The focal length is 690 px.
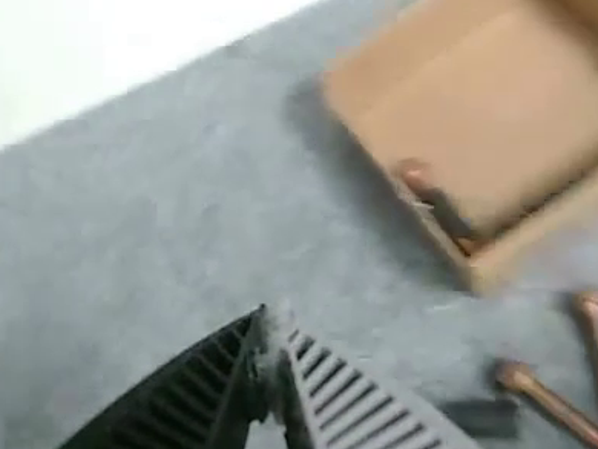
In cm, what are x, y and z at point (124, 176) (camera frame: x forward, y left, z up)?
(47.3, 11.9, 3.2)

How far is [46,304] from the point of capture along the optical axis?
453 mm

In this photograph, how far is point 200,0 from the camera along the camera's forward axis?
445 millimetres

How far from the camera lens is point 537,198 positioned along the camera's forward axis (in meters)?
0.377

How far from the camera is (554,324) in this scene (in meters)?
0.350

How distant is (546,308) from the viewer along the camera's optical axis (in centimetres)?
35.4

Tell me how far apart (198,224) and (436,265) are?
15.3 cm

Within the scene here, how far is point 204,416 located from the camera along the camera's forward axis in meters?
0.100

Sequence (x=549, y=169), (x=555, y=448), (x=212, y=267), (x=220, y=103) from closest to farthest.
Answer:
(x=555, y=448)
(x=549, y=169)
(x=212, y=267)
(x=220, y=103)

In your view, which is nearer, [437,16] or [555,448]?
[555,448]

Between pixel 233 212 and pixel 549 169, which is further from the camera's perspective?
pixel 233 212

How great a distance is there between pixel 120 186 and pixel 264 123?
0.108 m

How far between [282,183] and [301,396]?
0.332 meters

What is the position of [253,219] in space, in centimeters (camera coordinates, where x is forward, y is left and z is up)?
(42.8, 2.8, 0.3)

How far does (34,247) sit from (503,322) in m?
0.311

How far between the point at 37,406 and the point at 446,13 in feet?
1.112

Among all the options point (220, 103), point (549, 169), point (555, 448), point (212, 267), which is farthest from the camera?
point (220, 103)

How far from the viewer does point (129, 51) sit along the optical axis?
0.468 m

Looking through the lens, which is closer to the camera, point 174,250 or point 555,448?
point 555,448

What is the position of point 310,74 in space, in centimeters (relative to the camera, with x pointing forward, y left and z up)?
(45.6, -0.8, 9.9)

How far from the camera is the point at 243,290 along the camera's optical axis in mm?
412

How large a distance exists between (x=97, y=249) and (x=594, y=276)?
302mm

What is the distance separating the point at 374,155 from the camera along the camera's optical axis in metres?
0.410
